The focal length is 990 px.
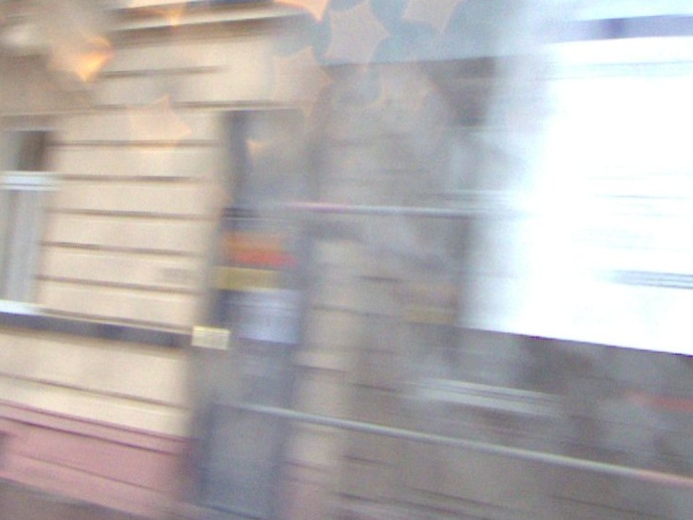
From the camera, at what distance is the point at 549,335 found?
4145mm

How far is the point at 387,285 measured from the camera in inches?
291

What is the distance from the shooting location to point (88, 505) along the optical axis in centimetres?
835

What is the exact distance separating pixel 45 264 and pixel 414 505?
14.7 feet

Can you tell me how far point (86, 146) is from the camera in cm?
931

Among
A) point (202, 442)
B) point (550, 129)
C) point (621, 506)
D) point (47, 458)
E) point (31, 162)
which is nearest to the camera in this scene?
point (550, 129)

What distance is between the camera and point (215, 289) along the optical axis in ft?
28.0

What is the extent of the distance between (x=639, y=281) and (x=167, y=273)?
5.36 metres

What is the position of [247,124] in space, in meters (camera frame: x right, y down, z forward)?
(-0.84, -1.09, 8.64)

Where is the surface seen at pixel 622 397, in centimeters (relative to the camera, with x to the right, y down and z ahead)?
(178, 85, 629)

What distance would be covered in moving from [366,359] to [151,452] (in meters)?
2.19

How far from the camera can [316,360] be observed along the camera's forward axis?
295 inches

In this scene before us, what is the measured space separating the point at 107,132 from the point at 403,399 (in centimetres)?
387

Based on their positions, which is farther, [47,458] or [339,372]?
[47,458]

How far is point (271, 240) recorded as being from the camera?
8261mm

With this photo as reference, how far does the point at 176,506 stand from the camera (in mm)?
8098

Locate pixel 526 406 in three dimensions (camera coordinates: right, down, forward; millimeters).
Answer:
(1281, 1004, 6946)

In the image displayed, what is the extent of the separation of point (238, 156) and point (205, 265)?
960 millimetres

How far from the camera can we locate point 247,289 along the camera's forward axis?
328 inches

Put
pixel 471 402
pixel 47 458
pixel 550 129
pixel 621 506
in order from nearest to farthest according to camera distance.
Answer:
pixel 550 129 → pixel 621 506 → pixel 471 402 → pixel 47 458

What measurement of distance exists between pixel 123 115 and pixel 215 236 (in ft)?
4.95

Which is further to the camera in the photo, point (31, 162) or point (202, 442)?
point (31, 162)

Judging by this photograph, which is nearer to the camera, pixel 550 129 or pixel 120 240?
pixel 550 129
